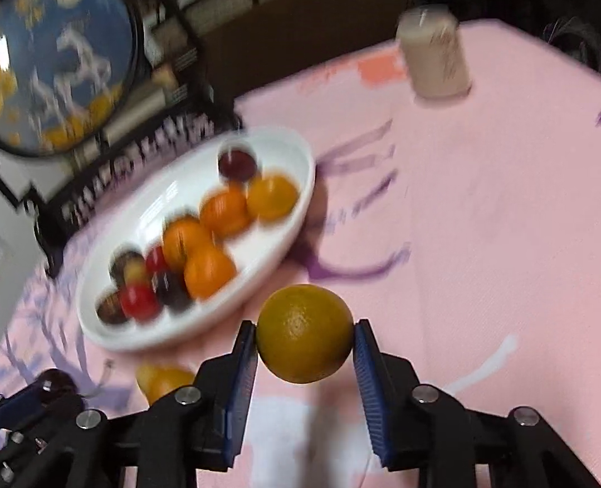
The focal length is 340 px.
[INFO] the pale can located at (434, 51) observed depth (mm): 269
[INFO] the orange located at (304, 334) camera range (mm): 109
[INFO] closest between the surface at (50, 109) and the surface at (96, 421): surface at (96, 421)
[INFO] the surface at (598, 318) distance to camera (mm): 116
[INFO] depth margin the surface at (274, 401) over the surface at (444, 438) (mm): 110
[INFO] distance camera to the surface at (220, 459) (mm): 65
